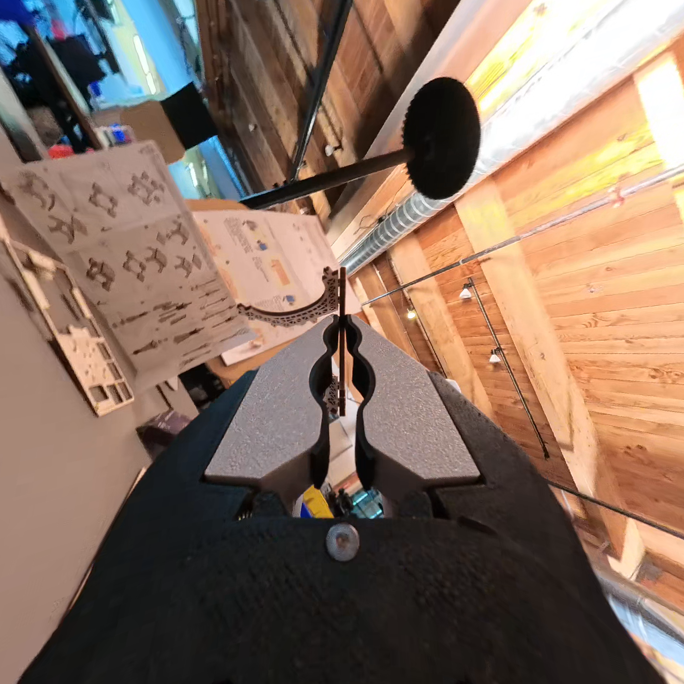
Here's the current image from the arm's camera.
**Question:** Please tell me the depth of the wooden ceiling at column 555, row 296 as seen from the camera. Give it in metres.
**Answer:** Roughly 2.587 metres.

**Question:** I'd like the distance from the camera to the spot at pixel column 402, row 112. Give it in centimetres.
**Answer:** Roughly 176.5 centimetres.

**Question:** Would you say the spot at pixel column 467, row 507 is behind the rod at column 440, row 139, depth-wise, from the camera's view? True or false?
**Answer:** False.

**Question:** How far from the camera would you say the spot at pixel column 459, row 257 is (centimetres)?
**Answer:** Roughly 329.2 centimetres.

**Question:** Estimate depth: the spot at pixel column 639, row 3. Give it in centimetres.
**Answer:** Roughly 105.3 centimetres.

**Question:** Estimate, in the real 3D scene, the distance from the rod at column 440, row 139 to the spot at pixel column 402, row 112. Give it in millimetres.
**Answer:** Roughly 918 millimetres.

